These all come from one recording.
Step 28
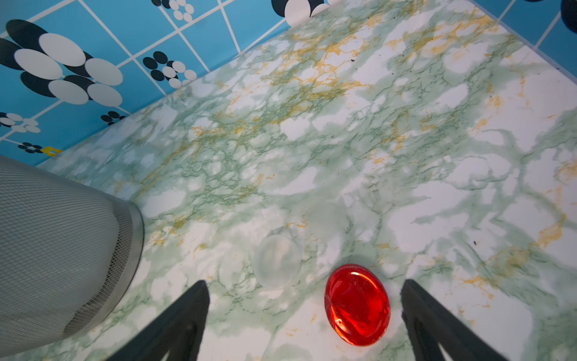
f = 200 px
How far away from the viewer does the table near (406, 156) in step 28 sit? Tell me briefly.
Its depth is about 25.0cm.
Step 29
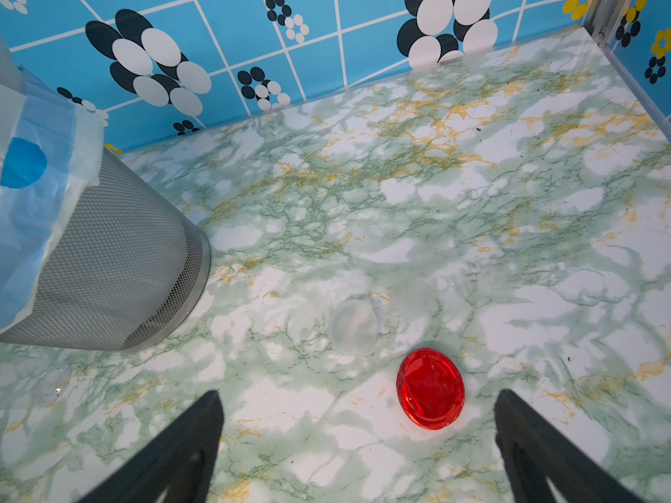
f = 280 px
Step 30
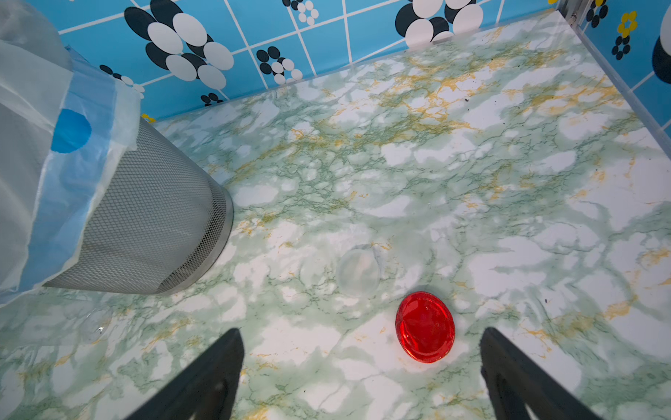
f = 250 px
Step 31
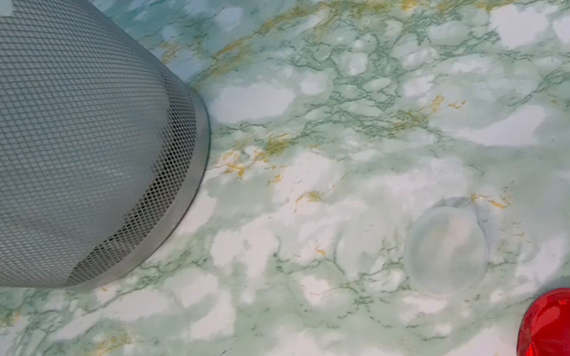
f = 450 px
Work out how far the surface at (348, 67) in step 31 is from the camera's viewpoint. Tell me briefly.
About 38.5cm.
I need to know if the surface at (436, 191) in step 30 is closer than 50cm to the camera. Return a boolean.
true
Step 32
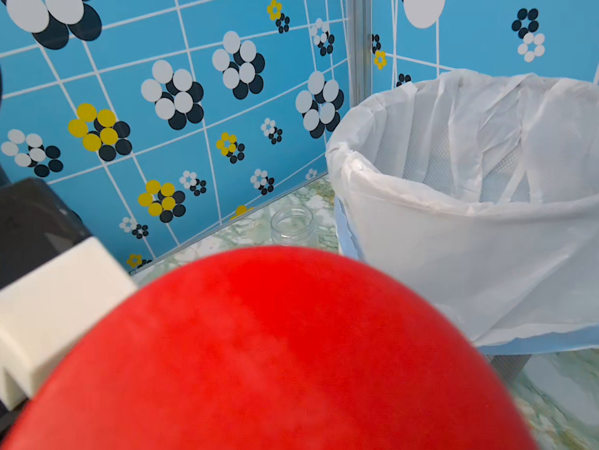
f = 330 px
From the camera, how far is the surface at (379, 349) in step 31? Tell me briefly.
29.4cm.
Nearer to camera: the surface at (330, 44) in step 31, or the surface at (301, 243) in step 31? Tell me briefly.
Looks like the surface at (301, 243) in step 31.
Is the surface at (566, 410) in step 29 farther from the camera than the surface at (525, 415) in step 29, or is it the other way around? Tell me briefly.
The surface at (566, 410) in step 29 lies farther out.
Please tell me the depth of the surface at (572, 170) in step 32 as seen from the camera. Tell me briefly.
About 31.9cm from the camera.
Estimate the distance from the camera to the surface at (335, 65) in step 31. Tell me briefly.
About 39.3cm.
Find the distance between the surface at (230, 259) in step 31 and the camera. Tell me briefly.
Maybe 37.6cm.
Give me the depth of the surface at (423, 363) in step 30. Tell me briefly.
Its depth is about 25.5cm.
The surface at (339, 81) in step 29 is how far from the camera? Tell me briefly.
51.9cm from the camera.
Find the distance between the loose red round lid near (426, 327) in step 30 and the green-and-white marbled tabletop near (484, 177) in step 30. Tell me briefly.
~19.8cm
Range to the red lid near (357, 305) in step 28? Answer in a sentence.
The camera is 19.2cm from the red lid near (357, 305) in step 28.
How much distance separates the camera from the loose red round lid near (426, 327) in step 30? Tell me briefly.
Its depth is about 25.8cm.
